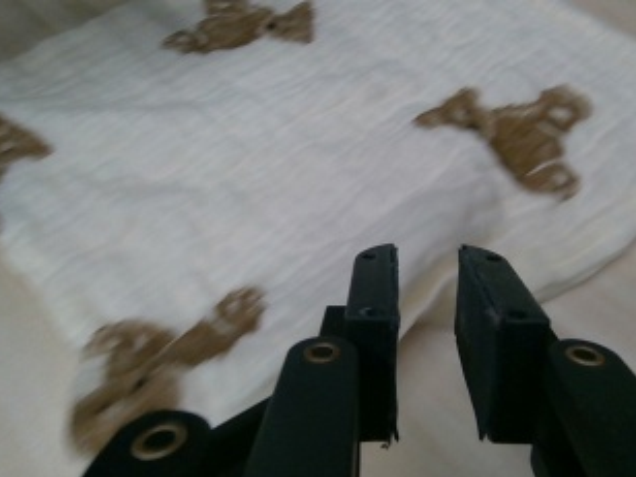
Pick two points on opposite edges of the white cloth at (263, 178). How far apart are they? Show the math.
True size: about 29.7 cm
Endpoints: (17, 271), (630, 40)
Size in the image = sqrt((630 - 17)^2 + (271 - 40)^2) = 655 px
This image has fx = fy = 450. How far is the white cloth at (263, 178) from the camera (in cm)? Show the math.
Distance from the camera = focal length * true size / size in the image = 450 * 29.7 / 655 = 20.4 cm
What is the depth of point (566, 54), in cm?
22.1
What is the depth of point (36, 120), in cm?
22.1
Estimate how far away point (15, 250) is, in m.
0.18
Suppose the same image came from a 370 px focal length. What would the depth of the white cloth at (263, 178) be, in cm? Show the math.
Distance from the camera = focal length * true size / size in the image = 370 * 29.7 / 655 = 16.8 cm
